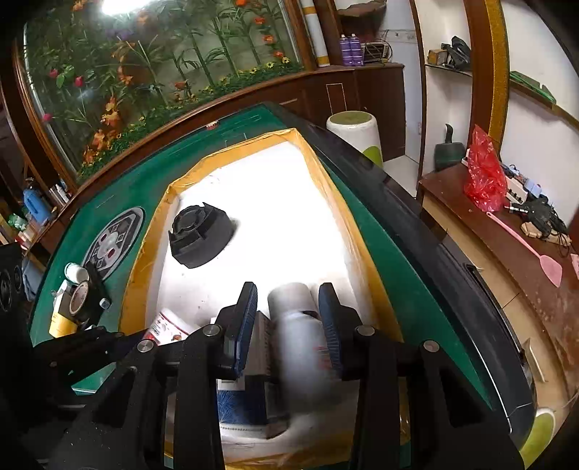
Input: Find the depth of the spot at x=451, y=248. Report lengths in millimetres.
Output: around 153 mm
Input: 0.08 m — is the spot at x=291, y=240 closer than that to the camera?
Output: no
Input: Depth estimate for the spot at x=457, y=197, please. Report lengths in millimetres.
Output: around 699 mm
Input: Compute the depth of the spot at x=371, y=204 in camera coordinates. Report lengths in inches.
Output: around 8.3 in
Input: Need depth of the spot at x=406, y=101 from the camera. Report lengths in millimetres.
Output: around 1195 mm
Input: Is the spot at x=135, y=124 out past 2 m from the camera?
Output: no
